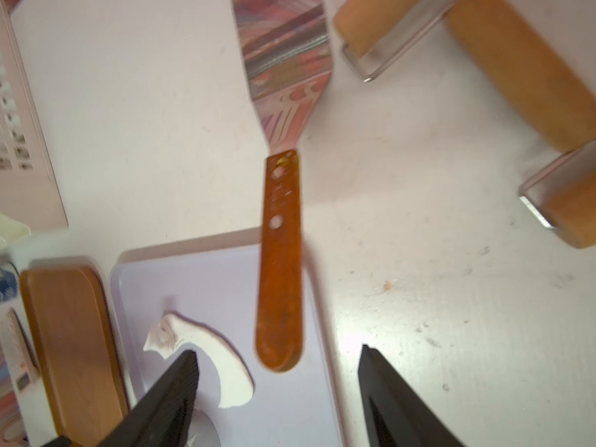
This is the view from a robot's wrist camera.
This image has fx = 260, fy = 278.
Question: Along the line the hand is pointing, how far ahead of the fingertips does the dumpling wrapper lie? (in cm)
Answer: 15.0cm from the fingertips.

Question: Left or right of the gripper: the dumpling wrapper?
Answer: I'm going with left.

